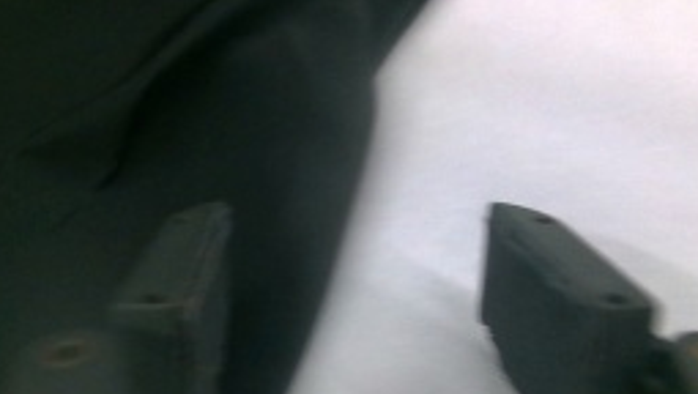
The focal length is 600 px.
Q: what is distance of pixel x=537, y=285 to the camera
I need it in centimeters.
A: 8.1 cm
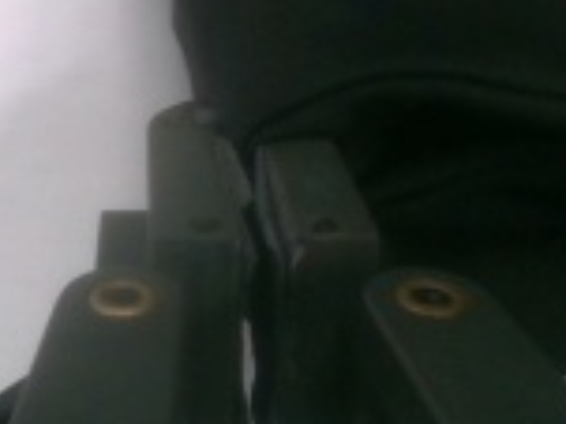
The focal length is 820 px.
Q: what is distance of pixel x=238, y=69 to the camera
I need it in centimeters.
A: 12.3 cm
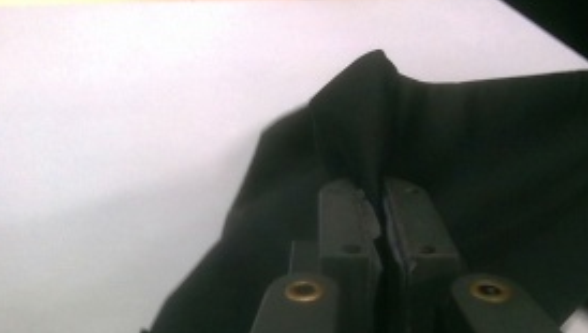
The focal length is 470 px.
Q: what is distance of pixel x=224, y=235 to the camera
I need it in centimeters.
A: 20.9 cm
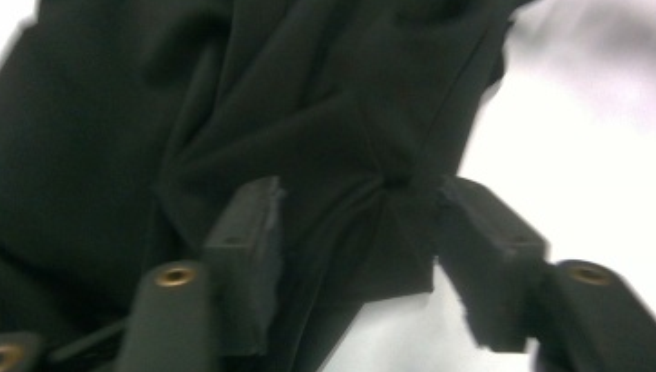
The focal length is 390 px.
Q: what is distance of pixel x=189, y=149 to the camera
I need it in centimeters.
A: 12.4 cm
